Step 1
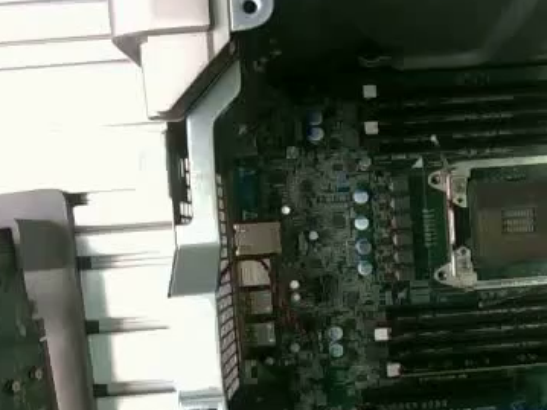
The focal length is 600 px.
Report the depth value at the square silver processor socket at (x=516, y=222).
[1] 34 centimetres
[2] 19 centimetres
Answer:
1
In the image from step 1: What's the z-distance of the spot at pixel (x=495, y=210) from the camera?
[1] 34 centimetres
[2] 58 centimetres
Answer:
1
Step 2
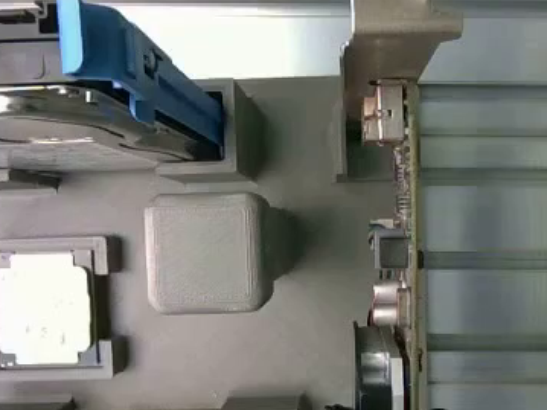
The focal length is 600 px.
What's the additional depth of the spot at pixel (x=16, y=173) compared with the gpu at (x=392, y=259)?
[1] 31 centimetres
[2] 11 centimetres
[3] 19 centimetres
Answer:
2
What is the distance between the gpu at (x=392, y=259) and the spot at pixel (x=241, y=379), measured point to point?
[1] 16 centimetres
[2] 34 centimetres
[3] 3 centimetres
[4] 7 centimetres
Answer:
1
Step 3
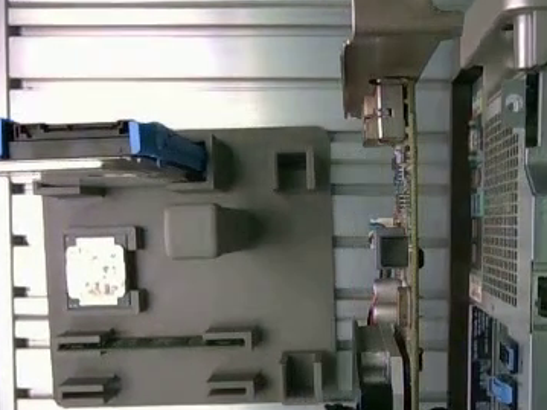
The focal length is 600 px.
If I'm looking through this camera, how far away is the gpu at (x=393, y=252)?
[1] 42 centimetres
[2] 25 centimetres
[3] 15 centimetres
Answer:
3
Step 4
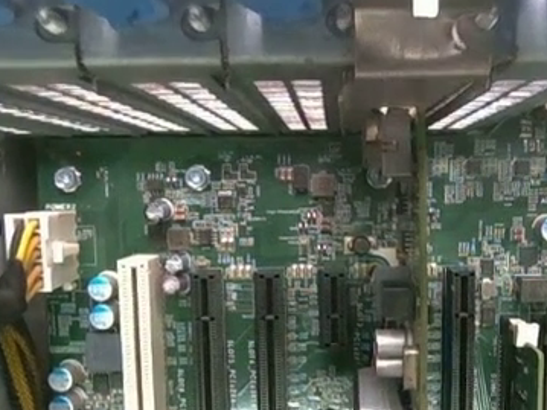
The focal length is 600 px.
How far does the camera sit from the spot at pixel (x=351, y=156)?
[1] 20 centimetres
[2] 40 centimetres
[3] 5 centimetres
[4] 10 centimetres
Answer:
1
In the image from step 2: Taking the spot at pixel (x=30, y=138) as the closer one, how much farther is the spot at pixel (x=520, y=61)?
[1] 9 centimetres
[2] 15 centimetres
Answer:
1
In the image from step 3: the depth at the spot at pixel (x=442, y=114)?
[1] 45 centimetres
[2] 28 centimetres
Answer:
1
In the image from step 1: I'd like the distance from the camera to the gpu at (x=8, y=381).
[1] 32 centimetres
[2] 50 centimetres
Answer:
1
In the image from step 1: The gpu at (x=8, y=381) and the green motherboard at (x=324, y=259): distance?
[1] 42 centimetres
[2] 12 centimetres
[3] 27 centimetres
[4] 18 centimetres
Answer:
4
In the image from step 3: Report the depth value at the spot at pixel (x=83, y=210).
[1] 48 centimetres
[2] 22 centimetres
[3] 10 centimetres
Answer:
1
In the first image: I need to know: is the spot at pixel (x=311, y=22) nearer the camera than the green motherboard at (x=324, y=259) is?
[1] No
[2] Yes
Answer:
2
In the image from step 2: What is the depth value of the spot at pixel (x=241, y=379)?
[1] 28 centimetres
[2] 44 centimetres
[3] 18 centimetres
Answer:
1
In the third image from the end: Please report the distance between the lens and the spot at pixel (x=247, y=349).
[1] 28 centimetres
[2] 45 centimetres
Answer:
1
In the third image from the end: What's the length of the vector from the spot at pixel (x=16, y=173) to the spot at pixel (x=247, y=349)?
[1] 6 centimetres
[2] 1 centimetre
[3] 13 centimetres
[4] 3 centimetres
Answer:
3
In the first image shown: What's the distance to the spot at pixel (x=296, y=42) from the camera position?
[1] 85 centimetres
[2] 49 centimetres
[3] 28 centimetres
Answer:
3
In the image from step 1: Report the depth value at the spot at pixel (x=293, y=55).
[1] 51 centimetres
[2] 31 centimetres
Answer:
2
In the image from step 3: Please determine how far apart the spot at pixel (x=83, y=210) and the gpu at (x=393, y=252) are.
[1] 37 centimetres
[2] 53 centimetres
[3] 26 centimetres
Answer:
1
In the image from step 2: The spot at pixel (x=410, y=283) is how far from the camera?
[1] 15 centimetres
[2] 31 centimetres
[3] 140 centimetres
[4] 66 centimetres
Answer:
1
